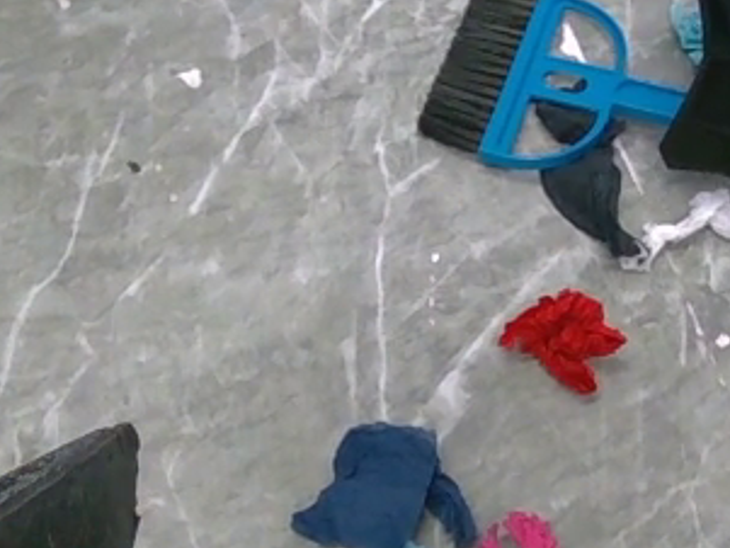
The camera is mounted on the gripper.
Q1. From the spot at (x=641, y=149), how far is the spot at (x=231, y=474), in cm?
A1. 23.5 cm

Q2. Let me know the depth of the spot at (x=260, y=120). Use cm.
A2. 47.0 cm

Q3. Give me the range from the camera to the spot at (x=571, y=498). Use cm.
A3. 39.8 cm

